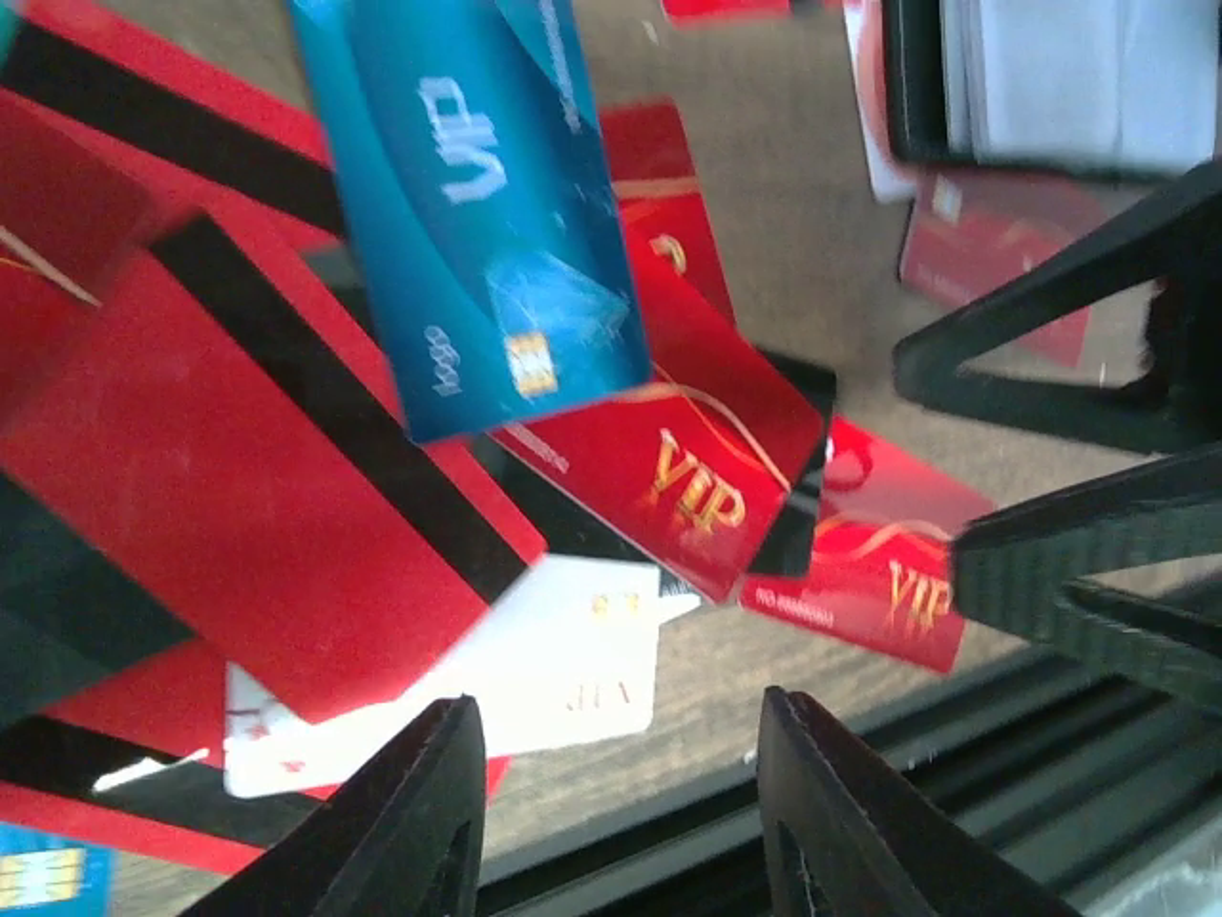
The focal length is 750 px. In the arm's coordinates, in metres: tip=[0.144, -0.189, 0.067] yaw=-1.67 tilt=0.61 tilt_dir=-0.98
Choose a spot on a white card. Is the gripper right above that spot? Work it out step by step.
White card: pixel (556, 690)
Going straight down, the gripper lands at: (480, 627)
Gap right in the image ≈ 0.017 m
Gap up in the image ≈ -0.015 m
Image right, in the arm's axes = (cos(yaw), sin(yaw)) = (cos(-1.67), sin(-1.67)) = (-0.099, -0.995)
Image up, in the arm's axes = (-sin(yaw), cos(yaw)) = (0.995, -0.099)
Move = gap right * image right + gap up * image up = 0.017 * (-0.099, -0.995) + (-0.015) * (0.995, -0.099) = (-0.017, -0.015) m
New position = tip + move = (0.144, -0.189) + (-0.017, -0.015) = (0.127, -0.204) m
Length of the move = sqrt((-0.017)^2 + (-0.015)^2) = 0.023 m
Lined up (within 0.02 m)? 0.023 >= 0.02, so no
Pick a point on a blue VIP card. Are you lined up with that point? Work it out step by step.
Blue VIP card: pixel (480, 213)
Going straight down, the gripper lands at: (480, 627)
Gap right in the image ≈ 0.001 m
Gap up in the image ≈ 0.080 m
Image right, in the arm's axes = (cos(yaw), sin(yaw)) = (cos(-1.67), sin(-1.67)) = (-0.099, -0.995)
Image up, in the arm's axes = (-sin(yaw), cos(yaw)) = (0.995, -0.099)
Move = gap right * image right + gap up * image up = 0.001 * (-0.099, -0.995) + 0.080 * (0.995, -0.099) = (0.080, -0.009) m
New position = tip + move = (0.144, -0.189) + (0.080, -0.009) = (0.224, -0.198) m
Length of the move = sqrt(0.080^2 + (-0.009)^2) = 0.081 m
Lined up (within 0.02 m)? 0.081 >= 0.02, so no
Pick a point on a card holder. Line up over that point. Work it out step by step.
Card holder: pixel (1051, 86)
Going straight down, the gripper lands at: (480, 627)
Gap right in the image ≈ 0.161 m
Gap up in the image ≈ 0.131 m
Image right, in the arm's axes = (cos(yaw), sin(yaw)) = (cos(-1.67), sin(-1.67)) = (-0.099, -0.995)
Image up, in the arm's axes = (-sin(yaw), cos(yaw)) = (0.995, -0.099)
Move = gap right * image right + gap up * image up = 0.161 * (-0.099, -0.995) + 0.131 * (0.995, -0.099) = (0.114, -0.173) m
New position = tip + move = (0.144, -0.189) + (0.114, -0.173) = (0.258, -0.362) m
Length of the move = sqrt(0.114^2 + (-0.173)^2) = 0.207 m
Lined up already (within 0.02 m)? 0.207 >= 0.02, so no
